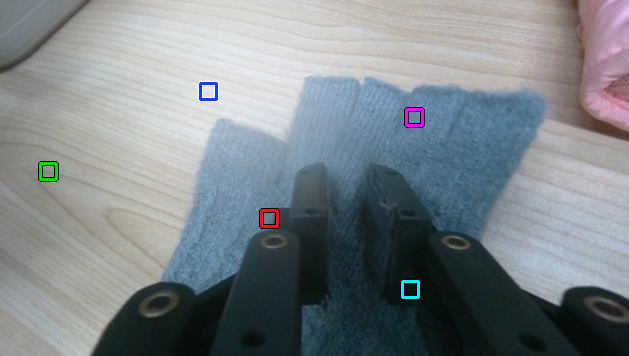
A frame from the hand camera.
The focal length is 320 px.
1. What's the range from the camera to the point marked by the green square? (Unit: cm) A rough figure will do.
About 15 cm
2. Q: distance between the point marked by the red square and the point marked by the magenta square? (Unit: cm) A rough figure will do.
About 6 cm
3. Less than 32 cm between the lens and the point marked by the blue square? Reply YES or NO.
YES
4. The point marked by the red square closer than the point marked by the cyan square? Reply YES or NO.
NO
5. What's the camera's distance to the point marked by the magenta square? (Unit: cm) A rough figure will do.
About 11 cm
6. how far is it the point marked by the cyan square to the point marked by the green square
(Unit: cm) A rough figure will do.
About 16 cm
